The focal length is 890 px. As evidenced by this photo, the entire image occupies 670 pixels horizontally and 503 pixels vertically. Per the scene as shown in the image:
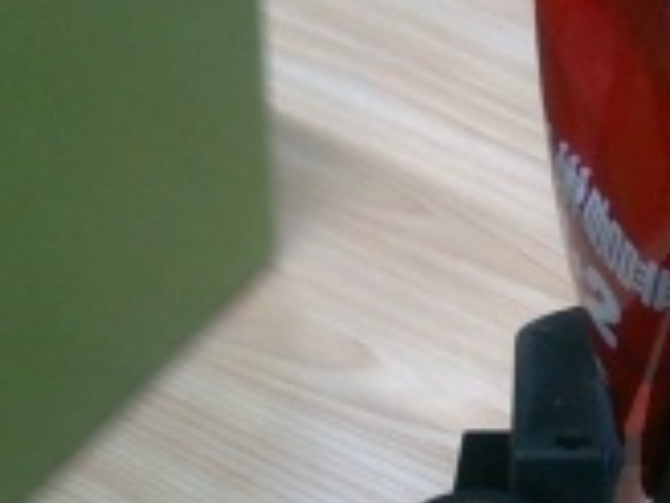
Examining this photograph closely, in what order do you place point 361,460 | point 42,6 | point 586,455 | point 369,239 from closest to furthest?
point 586,455 → point 42,6 → point 361,460 → point 369,239

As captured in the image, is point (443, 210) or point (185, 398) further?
point (443, 210)

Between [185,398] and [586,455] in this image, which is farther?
[185,398]

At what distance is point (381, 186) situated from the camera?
11.94 inches

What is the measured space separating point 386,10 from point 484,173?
0.11 metres

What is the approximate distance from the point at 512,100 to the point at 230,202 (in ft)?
0.48

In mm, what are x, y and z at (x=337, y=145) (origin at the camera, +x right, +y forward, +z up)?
(2, 318, 36)

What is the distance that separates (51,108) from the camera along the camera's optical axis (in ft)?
0.58

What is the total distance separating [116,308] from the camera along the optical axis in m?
0.22

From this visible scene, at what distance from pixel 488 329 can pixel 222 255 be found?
0.08 meters

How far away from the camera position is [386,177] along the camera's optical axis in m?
0.31

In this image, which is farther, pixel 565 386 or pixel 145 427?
pixel 145 427

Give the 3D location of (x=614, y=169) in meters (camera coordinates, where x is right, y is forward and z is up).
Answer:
(0.026, 0.080, 0.008)

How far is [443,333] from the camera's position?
10.11 inches

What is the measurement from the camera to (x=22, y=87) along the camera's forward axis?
170mm

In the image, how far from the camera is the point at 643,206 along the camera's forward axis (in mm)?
76

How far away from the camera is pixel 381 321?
0.853ft

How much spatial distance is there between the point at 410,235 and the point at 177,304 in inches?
3.23

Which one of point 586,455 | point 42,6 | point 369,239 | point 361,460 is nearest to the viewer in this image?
point 586,455

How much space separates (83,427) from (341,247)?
0.309 ft

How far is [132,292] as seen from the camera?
0.719 ft

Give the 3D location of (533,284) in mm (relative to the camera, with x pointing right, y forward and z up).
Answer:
(61, 271, -10)

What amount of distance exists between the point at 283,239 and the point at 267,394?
5.9 centimetres
